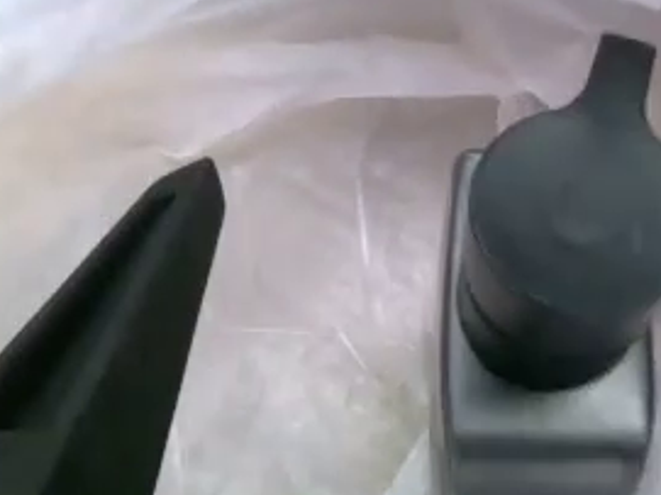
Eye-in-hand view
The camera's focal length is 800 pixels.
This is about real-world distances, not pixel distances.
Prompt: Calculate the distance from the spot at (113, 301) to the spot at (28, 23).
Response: Around 13 cm.

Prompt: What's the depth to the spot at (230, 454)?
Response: Roughly 23 cm.

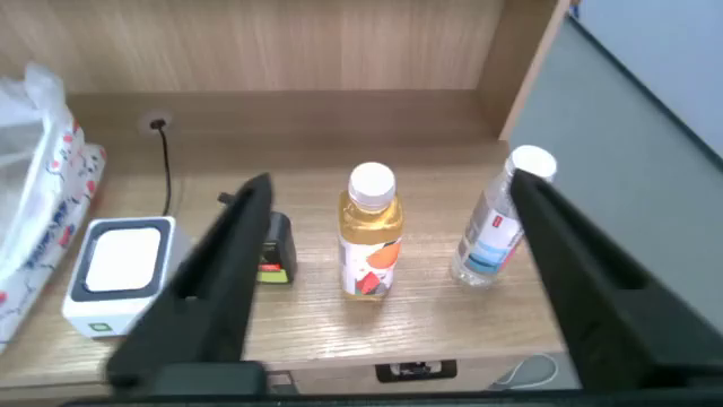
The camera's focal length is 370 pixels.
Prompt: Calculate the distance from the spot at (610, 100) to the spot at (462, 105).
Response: Around 184 cm.

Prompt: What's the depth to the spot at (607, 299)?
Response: Roughly 8 cm.

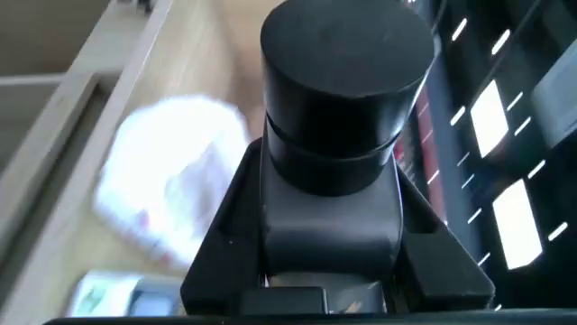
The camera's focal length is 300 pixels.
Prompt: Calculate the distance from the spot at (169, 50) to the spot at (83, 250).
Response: Around 33 cm.

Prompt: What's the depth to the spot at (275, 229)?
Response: Roughly 8 cm.

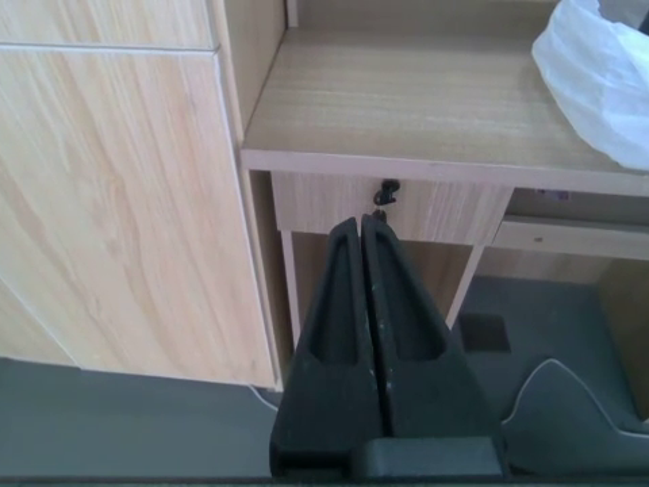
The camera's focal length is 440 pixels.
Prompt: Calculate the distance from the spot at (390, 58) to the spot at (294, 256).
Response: Around 31 cm.

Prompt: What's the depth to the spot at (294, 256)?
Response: Roughly 68 cm.

